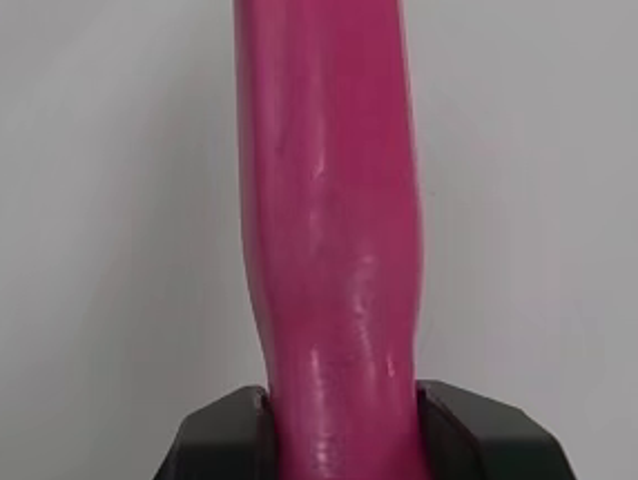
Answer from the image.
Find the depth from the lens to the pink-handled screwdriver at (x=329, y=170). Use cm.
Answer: Maybe 9.7 centimetres.
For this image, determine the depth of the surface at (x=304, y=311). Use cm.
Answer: Approximately 9.3 centimetres.
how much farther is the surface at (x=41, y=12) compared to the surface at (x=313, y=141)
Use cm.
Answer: 7.4 centimetres more distance.
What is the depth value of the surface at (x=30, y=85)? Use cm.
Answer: Its depth is about 16.6 centimetres.
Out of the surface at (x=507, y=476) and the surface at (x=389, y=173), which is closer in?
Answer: I'd say the surface at (x=507, y=476).
